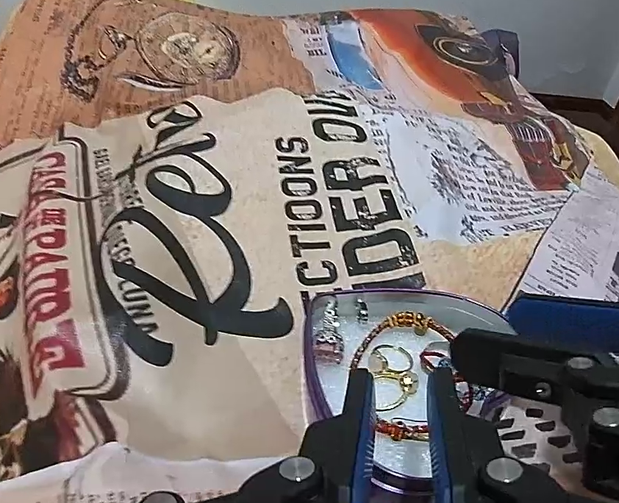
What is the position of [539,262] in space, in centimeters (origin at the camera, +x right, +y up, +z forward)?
(14.5, -0.6, 26.0)

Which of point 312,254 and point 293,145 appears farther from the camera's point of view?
point 293,145

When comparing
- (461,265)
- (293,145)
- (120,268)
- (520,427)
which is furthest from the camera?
(293,145)

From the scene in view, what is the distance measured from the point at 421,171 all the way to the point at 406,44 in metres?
0.414

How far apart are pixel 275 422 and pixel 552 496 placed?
143mm

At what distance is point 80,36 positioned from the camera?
0.441m

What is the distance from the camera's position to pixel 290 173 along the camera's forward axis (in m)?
0.292

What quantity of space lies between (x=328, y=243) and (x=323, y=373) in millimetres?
105

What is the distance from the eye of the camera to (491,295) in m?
0.246

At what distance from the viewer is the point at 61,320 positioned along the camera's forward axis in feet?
0.624

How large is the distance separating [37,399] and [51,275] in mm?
77

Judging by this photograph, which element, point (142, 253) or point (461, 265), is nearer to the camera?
point (142, 253)

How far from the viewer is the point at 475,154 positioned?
363 mm

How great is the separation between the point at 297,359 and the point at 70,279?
0.429 feet

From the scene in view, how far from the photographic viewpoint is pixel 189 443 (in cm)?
17.1

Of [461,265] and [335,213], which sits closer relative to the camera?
[461,265]

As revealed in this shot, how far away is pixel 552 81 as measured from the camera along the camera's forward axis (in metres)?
1.724

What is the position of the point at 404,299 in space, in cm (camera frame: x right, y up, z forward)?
(4.5, -2.3, 21.0)

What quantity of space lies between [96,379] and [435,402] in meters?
0.148

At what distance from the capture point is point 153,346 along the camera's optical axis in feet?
0.650

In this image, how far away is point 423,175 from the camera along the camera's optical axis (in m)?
0.303

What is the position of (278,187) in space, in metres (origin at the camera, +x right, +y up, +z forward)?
(-0.020, 0.040, 0.284)

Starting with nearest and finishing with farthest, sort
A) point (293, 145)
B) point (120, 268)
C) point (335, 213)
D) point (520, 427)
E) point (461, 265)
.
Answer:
point (520, 427)
point (120, 268)
point (461, 265)
point (335, 213)
point (293, 145)
